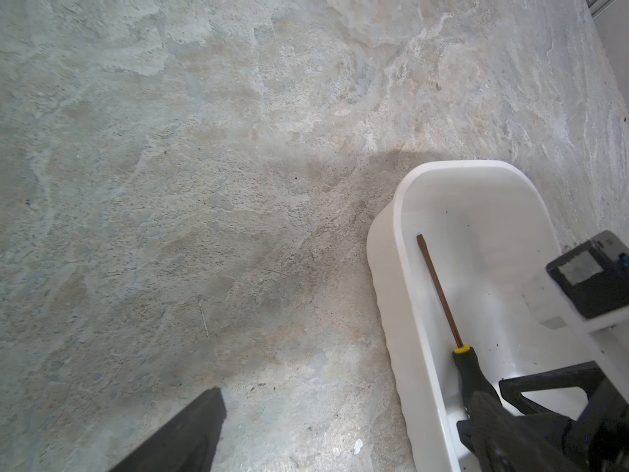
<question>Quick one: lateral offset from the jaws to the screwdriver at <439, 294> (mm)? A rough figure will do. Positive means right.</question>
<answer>80</answer>
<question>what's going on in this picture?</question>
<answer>a robot or hand-held gripper's camera is looking down at a stone-look surface, with a white bin holding a screwdriver on the right and dark gripper parts at the bottom edge.</answer>
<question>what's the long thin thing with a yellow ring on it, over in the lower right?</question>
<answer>a screwdriver</answer>
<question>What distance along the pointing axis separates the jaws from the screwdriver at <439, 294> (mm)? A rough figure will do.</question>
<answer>137</answer>
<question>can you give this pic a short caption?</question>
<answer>a screwdriver resting in a white plastic bin on a mottled grey surface.</answer>
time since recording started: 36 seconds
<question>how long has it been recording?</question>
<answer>it's been recording for 36 seconds.</answer>
